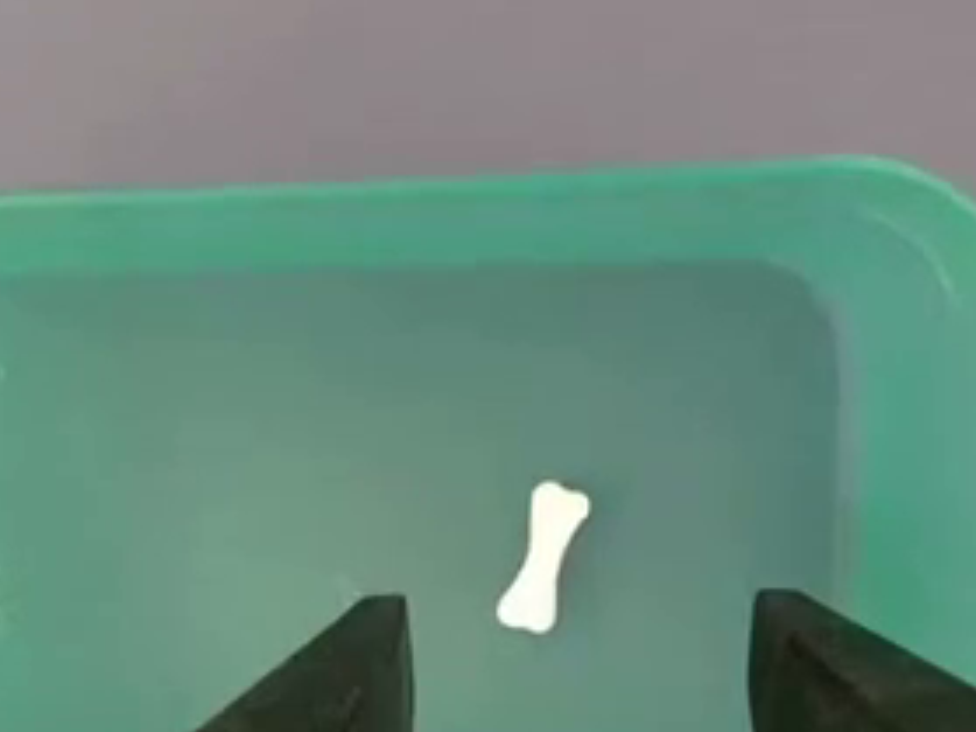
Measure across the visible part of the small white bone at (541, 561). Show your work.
Actual size ≈ 2.5 cm
Edge pixels: (521, 627), (566, 487)
Size in the image = √((566 − 521)² + (627 − 487)²) = 147 px
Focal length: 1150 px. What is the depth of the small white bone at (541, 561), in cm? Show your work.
Distance from the camera = focal length × actual size ÷ size in the image = 1150 × 2.5 ÷ 147 = 19.6 cm
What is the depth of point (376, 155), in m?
0.19
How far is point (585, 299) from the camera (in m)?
0.19
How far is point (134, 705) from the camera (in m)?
0.21
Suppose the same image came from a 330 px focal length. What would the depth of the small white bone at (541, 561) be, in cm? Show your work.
Distance from the camera = focal length × actual size ÷ size in the image = 330 × 2.5 ÷ 147 = 5.6 cm
